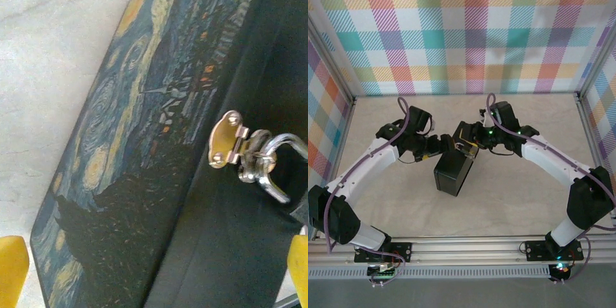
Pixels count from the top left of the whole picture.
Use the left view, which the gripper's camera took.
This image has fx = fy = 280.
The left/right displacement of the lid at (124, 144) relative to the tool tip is 1.8 cm to the left.
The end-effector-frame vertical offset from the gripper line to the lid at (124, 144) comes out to 0.4 cm up.
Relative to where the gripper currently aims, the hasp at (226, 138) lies 2.6 cm to the right and 2.8 cm up.
